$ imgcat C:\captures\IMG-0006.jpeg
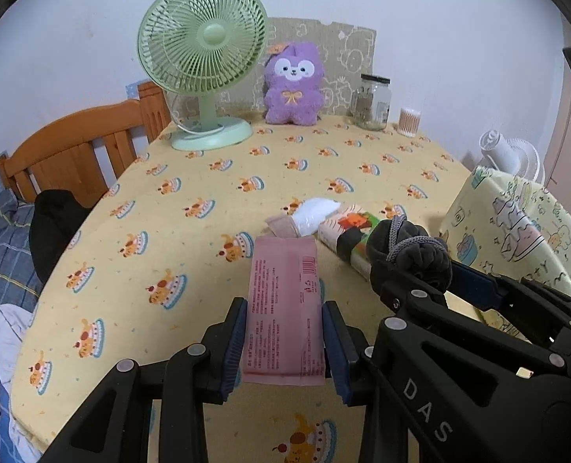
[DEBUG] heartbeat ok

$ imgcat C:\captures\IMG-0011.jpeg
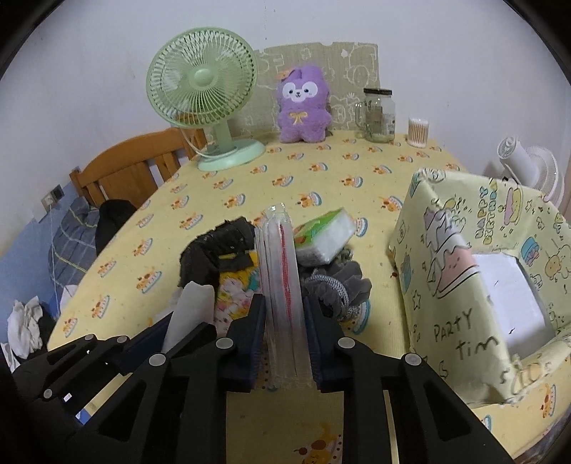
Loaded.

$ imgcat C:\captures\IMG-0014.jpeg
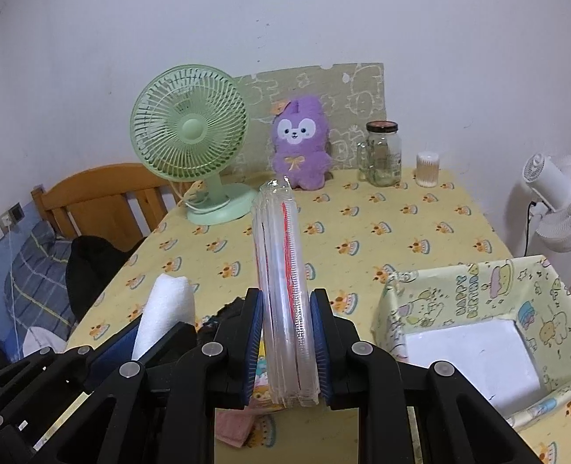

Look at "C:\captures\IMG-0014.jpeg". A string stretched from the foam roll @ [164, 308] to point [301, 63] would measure 63 cm.
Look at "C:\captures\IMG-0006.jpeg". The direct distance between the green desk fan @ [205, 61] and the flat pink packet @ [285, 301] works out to 35 cm.
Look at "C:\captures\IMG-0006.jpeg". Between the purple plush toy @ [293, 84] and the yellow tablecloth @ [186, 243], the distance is 43 cm.
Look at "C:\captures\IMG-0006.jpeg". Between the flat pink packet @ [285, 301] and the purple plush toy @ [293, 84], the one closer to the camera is the flat pink packet.
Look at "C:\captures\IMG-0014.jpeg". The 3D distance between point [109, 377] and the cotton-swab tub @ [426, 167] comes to 62 cm.
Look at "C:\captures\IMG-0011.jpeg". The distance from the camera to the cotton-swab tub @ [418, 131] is 41 cm.
